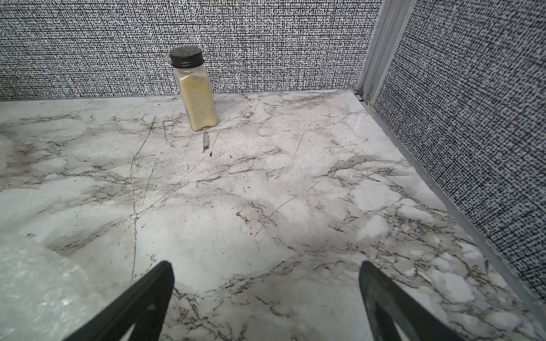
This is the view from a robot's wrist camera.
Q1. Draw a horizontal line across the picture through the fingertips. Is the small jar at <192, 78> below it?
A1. no

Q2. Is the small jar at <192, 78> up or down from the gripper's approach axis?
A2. up

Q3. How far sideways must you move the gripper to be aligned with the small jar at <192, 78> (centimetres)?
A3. left: 10.3

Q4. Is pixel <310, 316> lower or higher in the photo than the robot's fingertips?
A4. lower

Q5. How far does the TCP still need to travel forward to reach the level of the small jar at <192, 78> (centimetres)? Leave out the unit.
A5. 21.9

